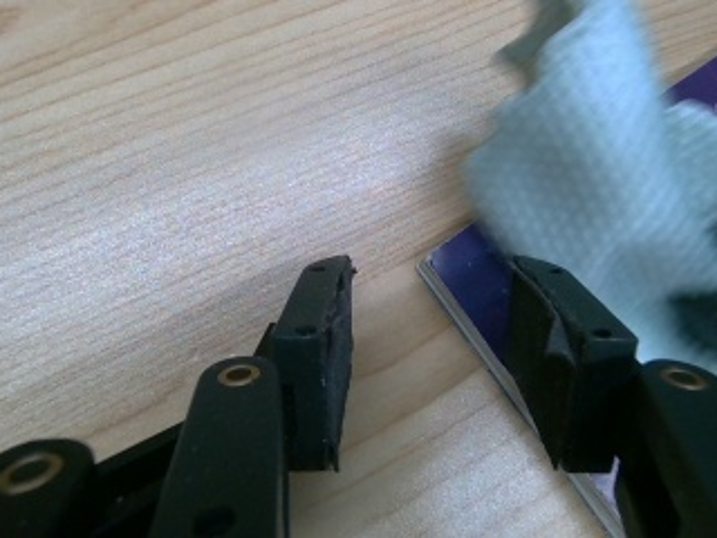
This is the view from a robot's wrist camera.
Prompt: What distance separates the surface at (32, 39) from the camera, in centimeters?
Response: 11.5 centimeters

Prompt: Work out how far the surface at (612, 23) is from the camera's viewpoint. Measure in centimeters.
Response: 7.5 centimeters

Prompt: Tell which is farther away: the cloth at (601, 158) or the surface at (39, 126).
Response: the surface at (39, 126)

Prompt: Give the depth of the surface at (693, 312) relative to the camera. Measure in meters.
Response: 0.089 meters

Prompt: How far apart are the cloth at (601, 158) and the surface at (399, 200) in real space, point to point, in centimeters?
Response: 5.2 centimeters

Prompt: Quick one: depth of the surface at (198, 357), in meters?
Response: 0.104 meters

